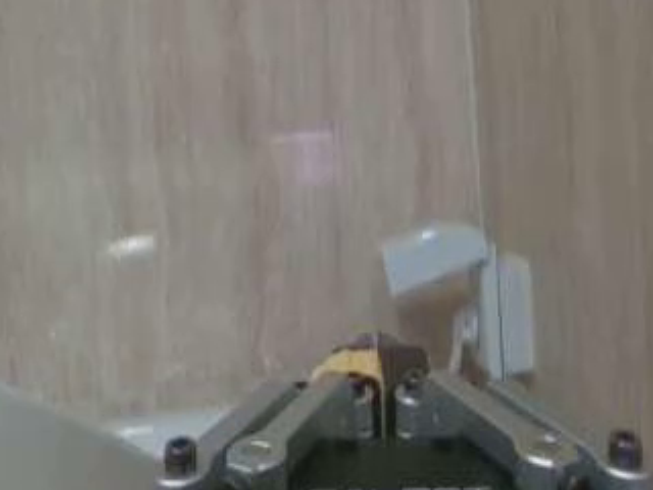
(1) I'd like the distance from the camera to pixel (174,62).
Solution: Approximately 819 millimetres
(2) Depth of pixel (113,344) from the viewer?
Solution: Approximately 804 millimetres
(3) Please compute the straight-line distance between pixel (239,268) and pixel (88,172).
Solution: Approximately 202 millimetres
